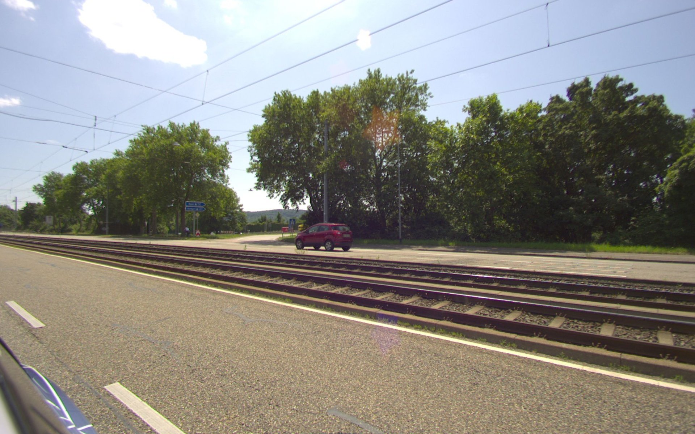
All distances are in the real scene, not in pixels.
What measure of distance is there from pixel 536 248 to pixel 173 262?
66.5ft

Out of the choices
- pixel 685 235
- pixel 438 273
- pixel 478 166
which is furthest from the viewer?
pixel 478 166

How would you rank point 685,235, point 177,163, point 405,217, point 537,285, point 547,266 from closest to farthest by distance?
point 537,285, point 547,266, point 685,235, point 405,217, point 177,163

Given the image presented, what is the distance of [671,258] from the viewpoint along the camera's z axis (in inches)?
647

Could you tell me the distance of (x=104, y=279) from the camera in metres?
10.3

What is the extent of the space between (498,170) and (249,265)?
19349 mm

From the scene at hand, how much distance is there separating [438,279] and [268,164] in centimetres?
3640

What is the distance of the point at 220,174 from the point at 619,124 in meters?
47.6

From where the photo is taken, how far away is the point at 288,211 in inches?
1814

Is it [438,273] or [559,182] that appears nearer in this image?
[438,273]

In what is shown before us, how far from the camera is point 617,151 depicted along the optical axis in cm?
2530

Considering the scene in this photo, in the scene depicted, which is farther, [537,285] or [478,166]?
[478,166]

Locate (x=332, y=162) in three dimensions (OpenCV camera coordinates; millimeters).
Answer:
(-872, -4681, 32678)

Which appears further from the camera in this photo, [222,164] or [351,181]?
[222,164]

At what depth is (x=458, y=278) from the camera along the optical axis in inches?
410

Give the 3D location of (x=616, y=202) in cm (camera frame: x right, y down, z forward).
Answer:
(1689, -81, 2224)

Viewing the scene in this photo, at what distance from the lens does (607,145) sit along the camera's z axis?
25.6 meters

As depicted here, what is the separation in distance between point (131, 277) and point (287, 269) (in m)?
4.82

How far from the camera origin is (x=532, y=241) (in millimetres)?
25410

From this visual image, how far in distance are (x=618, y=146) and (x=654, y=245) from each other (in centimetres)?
1108

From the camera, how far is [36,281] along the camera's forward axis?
391 inches

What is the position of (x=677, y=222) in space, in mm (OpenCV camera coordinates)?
(18352, 360, 19778)

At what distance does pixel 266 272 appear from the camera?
12.1m
